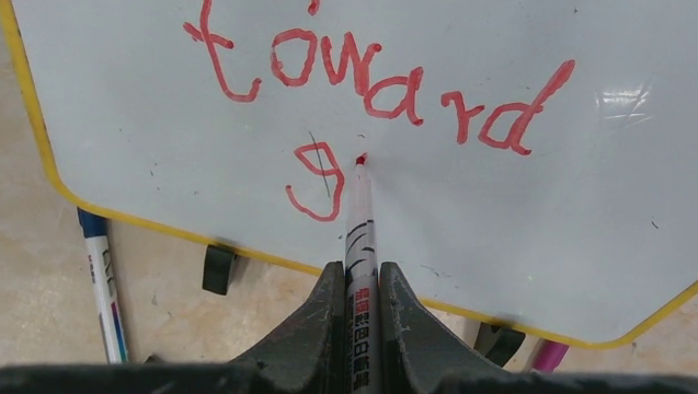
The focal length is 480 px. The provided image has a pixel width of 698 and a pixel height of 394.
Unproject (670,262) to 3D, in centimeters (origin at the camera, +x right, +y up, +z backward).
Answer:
(13.9, -2.8, -19.5)

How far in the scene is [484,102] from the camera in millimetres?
162

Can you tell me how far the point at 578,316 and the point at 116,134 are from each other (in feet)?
0.749

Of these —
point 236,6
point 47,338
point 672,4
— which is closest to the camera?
point 672,4

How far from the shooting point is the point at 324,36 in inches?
6.20

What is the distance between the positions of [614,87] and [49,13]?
191mm

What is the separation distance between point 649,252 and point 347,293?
0.494 feet

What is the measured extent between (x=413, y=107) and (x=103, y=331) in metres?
0.202

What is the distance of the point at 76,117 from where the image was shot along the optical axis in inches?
7.78

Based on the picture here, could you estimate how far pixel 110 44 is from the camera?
173 mm

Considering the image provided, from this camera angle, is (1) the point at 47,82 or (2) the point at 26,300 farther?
(2) the point at 26,300

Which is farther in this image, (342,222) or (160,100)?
(342,222)

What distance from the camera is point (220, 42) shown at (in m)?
0.165

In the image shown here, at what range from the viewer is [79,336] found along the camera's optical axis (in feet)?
0.858

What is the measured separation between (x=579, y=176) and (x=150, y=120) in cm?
16.8

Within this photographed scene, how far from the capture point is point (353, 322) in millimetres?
94

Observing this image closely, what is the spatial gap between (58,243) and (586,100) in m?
0.265

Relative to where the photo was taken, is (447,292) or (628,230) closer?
(628,230)

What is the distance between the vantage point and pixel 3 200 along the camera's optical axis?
26.3 cm

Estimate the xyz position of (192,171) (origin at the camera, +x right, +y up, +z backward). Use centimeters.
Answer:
(-6.7, 1.1, -20.8)

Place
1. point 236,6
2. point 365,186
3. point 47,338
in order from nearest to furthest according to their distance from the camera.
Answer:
1. point 236,6
2. point 365,186
3. point 47,338

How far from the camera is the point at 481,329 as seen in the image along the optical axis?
0.858ft

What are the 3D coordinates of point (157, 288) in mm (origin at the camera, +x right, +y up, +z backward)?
(-104, -50, -264)
